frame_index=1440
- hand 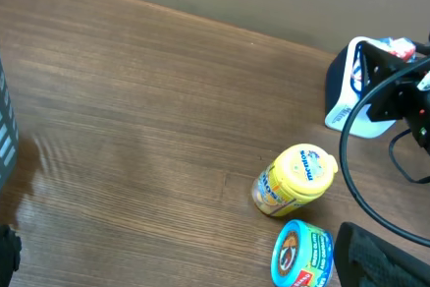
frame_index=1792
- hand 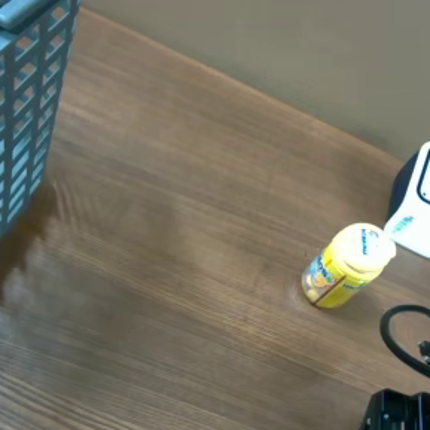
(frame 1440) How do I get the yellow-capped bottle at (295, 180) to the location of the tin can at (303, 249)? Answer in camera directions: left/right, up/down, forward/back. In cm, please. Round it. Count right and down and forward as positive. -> (0, 6, -1)
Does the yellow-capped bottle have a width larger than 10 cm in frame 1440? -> No.
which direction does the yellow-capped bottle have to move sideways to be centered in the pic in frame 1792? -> left
